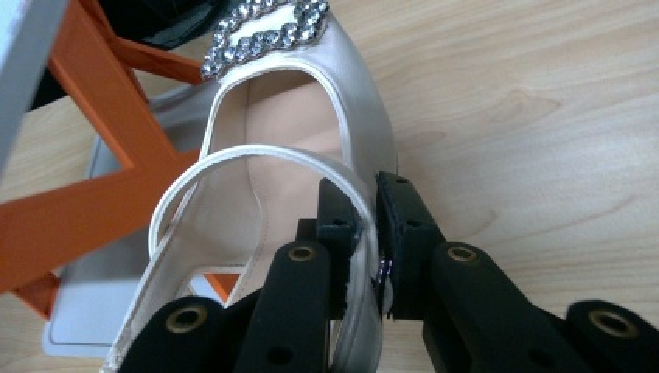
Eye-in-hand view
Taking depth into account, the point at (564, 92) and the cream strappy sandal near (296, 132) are 166 millimeters apart.
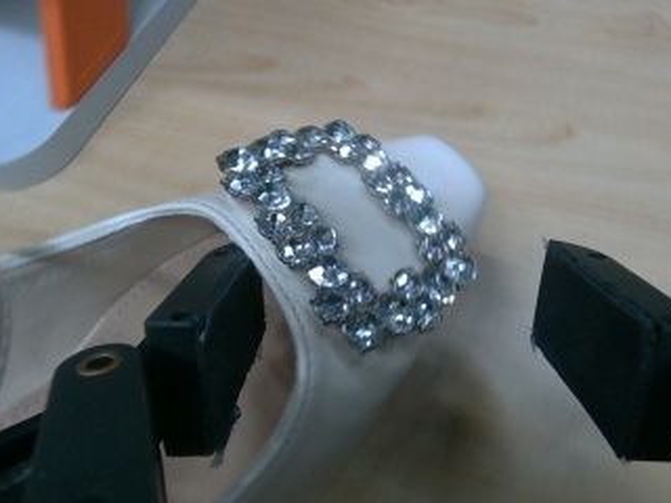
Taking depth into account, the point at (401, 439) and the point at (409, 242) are 54 millimeters apart.
